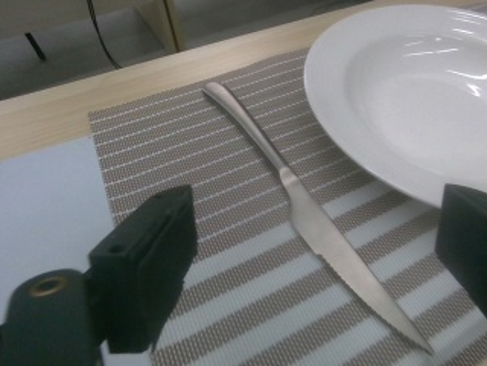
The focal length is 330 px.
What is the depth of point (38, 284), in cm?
5.8
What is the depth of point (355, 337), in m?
0.16
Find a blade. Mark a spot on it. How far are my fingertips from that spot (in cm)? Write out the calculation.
Where the fingertips would meet: at (312, 205), depth: about 11.4 cm
Blade: at (320, 229), depth: about 19.2 cm
Ahead = object depth - fingertip depth = 19.2 - 11.4 = 7.8 cm
Right of the fingertips: about 1.1 cm
Down from the fingertips: about 1.9 cm
Straight-line distance = sqrt(ahead^2 + right^2 + down^2) = sqrt(7.8^2 + 1.1^2 + 1.9^2) = 8.1 cm
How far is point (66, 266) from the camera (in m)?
0.18
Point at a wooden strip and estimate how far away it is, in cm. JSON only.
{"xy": [31, 130], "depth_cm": 24.2}
